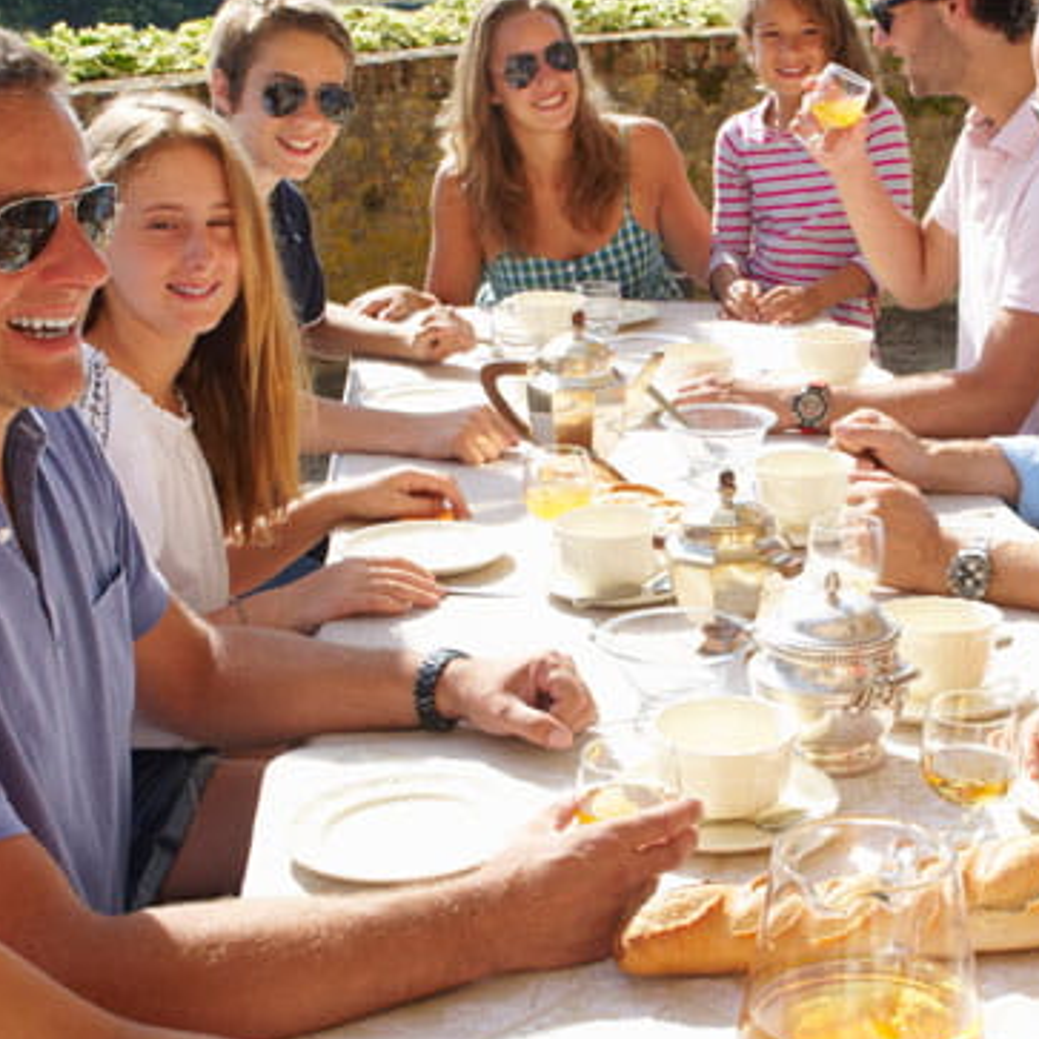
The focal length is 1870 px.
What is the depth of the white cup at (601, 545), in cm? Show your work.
Opposite edges: (554, 554), (660, 554)
True span ≈ 16.9 cm
Span in the image = 660 - 554 = 106 px
Depth = focal length × true span / span in the image = 1870 × 16.9 / 106 = 298.1 cm
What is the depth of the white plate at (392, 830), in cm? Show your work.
Opposite edges: (291, 862), (523, 818)
True span ≈ 27.6 cm
Span in the image = √((523 - 291)² + (862 - 818)²) = 236 px
Depth = focal length × true span / span in the image = 1870 × 27.6 / 236 = 218.7 cm
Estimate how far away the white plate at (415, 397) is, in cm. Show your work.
Opposite edges: (360, 396), (484, 396)
True span ≈ 30.1 cm
Span in the image = 484 - 360 = 124 px
Depth = focal length × true span / span in the image = 1870 × 30.1 / 124 = 453.9 cm
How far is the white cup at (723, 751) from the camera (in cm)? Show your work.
Opposite edges: (651, 740), (795, 740)
True span ≈ 16.1 cm
Span in the image = 795 - 651 = 144 px
Depth = focal length × true span / span in the image = 1870 × 16.1 / 144 = 209.1 cm
